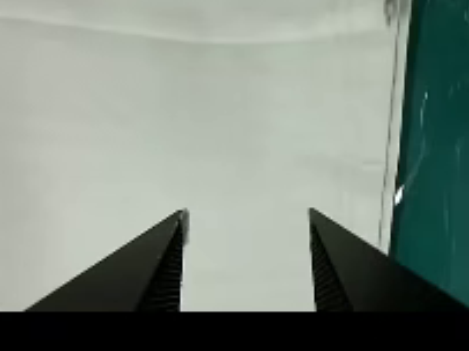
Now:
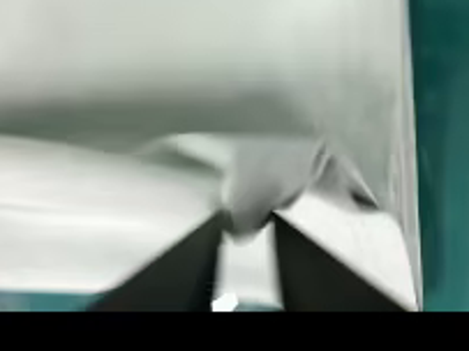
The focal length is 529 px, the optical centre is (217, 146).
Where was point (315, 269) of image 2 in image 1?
on the gripper
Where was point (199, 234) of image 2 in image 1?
on the gripper
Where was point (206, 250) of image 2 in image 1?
on the gripper
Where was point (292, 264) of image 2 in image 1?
on the gripper
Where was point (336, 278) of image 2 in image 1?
on the gripper
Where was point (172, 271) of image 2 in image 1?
on the gripper
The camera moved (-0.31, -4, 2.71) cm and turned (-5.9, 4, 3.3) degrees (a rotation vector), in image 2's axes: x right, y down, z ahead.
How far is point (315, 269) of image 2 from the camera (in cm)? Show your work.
Match in image 1: it moves with the camera, so can't triangulate
Depth ≈ 12.5 cm
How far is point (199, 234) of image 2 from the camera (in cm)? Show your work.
Match in image 1: it moves with the camera, so can't triangulate
Depth ≈ 14.5 cm
